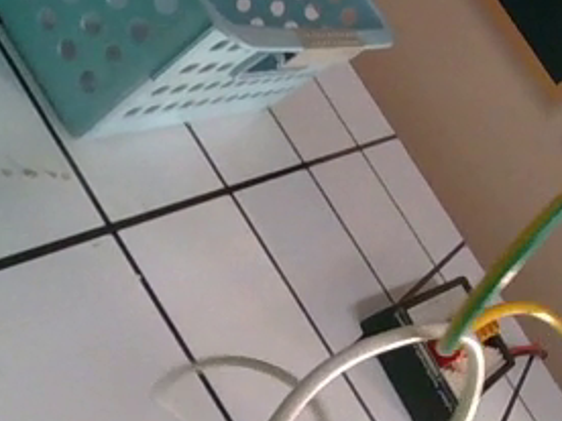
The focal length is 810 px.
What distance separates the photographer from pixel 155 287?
312 mm

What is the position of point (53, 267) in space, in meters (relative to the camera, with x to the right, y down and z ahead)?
(-0.079, 0.020, 0.273)

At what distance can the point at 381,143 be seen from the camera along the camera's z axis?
2.050 feet

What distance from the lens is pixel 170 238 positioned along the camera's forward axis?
1.110 feet

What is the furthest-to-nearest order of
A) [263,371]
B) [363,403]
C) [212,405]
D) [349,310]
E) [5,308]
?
[349,310] → [363,403] → [263,371] → [212,405] → [5,308]

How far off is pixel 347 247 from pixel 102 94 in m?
0.208

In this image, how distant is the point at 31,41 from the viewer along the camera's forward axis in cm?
31.6

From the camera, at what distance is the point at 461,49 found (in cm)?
70.5

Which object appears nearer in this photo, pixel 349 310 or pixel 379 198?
pixel 349 310

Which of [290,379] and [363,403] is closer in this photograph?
[290,379]

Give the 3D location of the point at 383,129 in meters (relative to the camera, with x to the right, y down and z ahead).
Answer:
(0.079, -0.063, 0.651)

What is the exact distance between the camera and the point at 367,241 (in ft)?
1.654

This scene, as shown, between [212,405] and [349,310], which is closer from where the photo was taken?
[212,405]

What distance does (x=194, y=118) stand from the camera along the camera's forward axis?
0.397 metres

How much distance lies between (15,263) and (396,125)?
51.7cm

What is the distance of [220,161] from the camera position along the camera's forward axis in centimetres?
41.2

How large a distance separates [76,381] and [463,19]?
1.772 ft

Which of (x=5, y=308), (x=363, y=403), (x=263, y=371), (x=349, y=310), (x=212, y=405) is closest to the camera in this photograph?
(x=5, y=308)

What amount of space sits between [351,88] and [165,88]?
1.122 ft

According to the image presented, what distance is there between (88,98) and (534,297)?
505 millimetres

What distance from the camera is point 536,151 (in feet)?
2.274

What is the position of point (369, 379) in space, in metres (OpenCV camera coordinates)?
(0.044, 0.086, 0.410)

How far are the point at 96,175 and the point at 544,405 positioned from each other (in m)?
0.410
